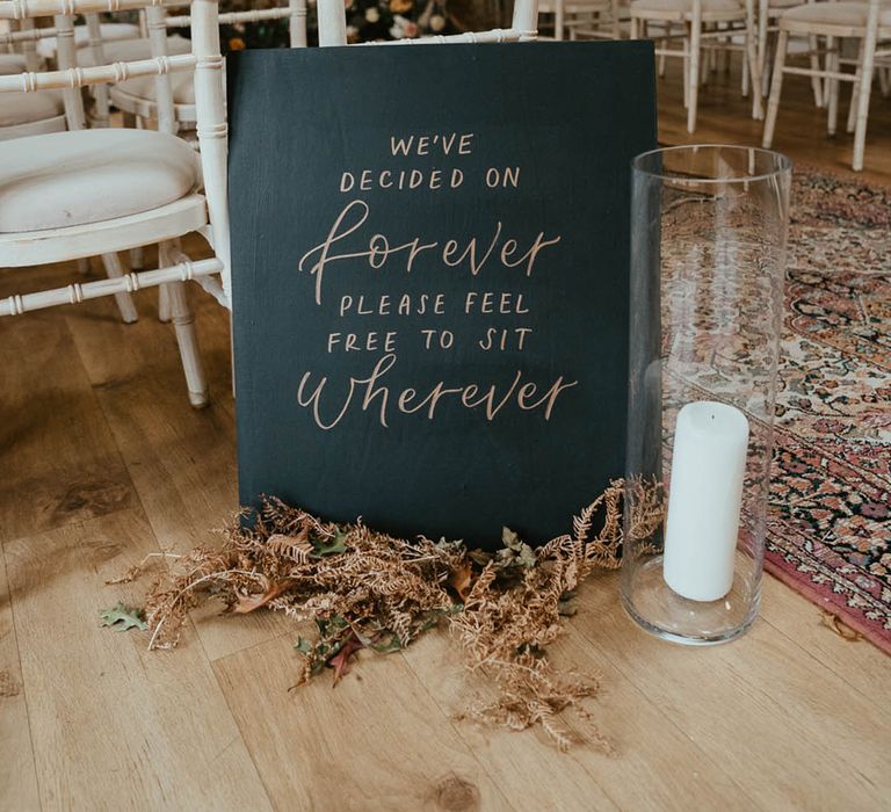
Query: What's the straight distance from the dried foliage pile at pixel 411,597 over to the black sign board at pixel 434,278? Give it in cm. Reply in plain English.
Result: The Euclidean distance from the dried foliage pile at pixel 411,597 to the black sign board at pixel 434,278 measures 35.9 centimeters.
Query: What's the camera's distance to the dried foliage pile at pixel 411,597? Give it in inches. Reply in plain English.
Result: Relative to the camera, the dried foliage pile at pixel 411,597 sits at a depth of 64.6 inches.
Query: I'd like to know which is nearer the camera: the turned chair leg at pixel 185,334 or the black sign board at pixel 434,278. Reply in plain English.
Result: In the depth comparison of the turned chair leg at pixel 185,334 and the black sign board at pixel 434,278, the closer one is the black sign board.
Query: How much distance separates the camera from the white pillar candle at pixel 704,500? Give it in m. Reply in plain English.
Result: Measured from the camera, the white pillar candle at pixel 704,500 is 1.564 meters away.
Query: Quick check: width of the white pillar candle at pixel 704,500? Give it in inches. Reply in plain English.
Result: The white pillar candle at pixel 704,500 is roughly 2.9 inches across.
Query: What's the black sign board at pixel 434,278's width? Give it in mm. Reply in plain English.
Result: Side to side, the width of the black sign board at pixel 434,278 is about 548 millimeters.
